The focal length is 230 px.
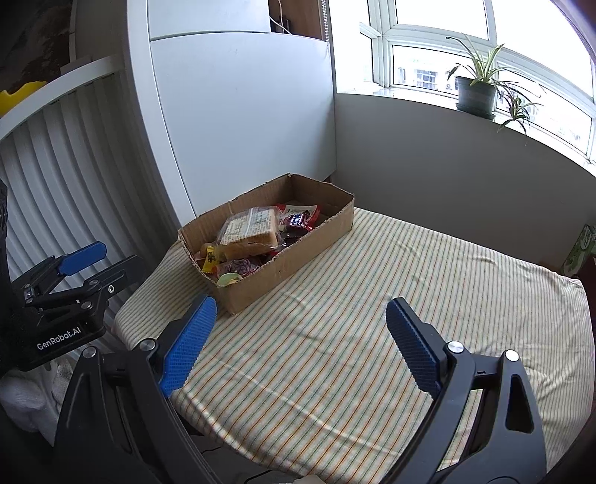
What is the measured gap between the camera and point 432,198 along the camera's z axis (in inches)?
28.35

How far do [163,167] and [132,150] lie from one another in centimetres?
13.2

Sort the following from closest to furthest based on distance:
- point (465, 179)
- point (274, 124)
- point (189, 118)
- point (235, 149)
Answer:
point (189, 118) < point (235, 149) < point (274, 124) < point (465, 179)

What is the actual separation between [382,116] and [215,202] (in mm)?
598

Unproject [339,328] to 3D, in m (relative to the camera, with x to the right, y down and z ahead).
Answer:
(0.048, 0.111, 0.255)

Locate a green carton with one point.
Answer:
(579, 251)

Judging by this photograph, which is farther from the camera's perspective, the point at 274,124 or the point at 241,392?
the point at 274,124

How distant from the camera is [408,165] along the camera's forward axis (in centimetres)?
70.7

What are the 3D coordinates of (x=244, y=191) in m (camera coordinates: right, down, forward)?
(-0.128, -0.101, 0.517)

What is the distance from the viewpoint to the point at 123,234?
39.8 cm

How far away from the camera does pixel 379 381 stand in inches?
7.76

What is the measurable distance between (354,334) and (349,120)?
2.391 ft

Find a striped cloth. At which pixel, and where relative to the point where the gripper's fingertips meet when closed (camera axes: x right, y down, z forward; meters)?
(372, 335), offset (0.086, 0.082, 0.115)

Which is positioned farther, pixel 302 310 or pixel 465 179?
pixel 465 179

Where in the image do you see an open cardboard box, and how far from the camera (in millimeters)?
(298,256), 309 millimeters

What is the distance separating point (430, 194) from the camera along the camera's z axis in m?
0.714

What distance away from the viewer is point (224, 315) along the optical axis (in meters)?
0.280

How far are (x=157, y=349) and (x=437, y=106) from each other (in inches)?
31.69

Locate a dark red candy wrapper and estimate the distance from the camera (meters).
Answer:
[295, 220], 0.342 meters

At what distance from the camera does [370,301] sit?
0.282 m

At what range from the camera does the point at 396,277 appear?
307 mm
